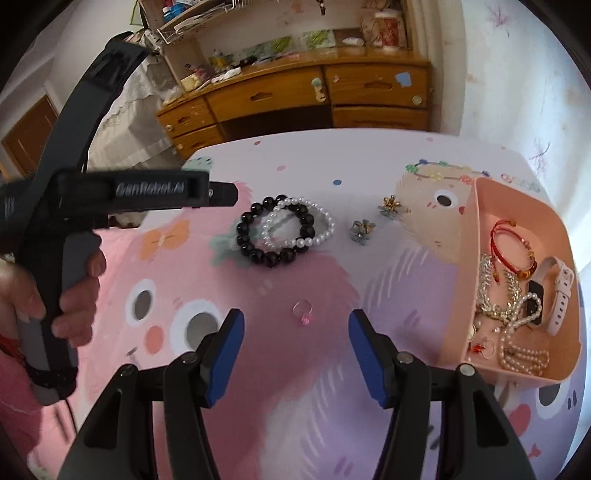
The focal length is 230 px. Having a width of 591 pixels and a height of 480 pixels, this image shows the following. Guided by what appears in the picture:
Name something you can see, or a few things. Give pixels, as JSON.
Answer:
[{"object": "pink tray", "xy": [480, 236]}, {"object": "pink ring", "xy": [303, 313]}, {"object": "wire shelf", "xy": [207, 18]}, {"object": "brown door", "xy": [29, 129]}]

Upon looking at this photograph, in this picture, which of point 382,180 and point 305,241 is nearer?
point 305,241

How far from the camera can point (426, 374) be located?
6.3cm

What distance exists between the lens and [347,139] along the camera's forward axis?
31.0 cm

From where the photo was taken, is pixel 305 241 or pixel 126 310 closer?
pixel 305 241

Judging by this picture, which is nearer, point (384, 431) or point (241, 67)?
point (384, 431)

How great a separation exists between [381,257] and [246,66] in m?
1.108

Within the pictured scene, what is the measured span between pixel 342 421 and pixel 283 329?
0.295 ft

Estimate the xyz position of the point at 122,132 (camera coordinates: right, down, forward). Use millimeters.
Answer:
(-935, -660, 808)

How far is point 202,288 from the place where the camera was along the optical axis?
0.225m

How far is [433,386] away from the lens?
64 millimetres

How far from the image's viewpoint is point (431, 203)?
0.210 metres

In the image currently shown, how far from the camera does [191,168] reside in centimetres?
39.2

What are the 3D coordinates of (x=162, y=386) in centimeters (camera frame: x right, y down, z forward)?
(-5.0, 4.9, 6.3)

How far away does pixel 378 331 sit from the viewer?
6.30 inches

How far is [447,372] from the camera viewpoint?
6.7 cm

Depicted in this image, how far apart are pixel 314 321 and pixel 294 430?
91 millimetres

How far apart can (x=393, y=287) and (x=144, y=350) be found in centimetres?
27.0
